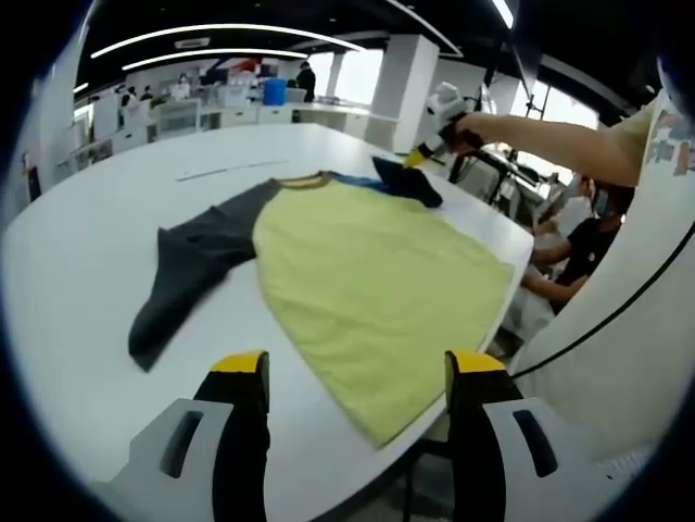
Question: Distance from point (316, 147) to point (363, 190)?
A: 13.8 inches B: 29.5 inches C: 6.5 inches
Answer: A: 13.8 inches

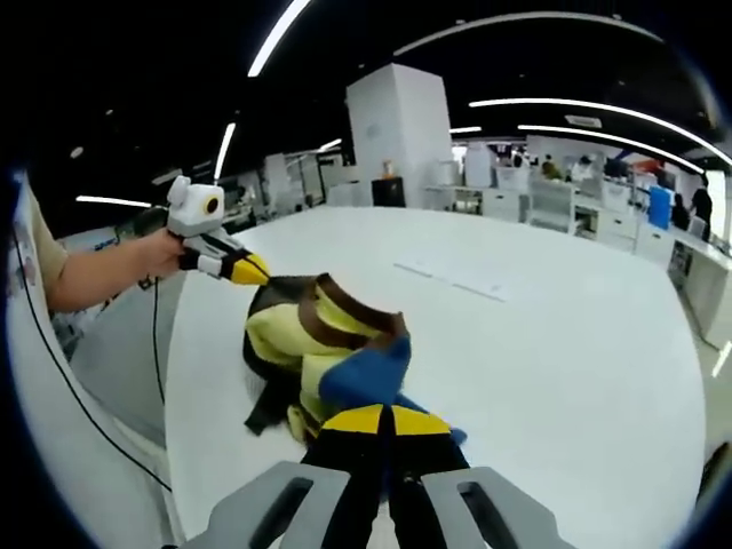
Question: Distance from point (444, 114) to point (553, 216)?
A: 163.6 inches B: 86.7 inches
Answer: B: 86.7 inches

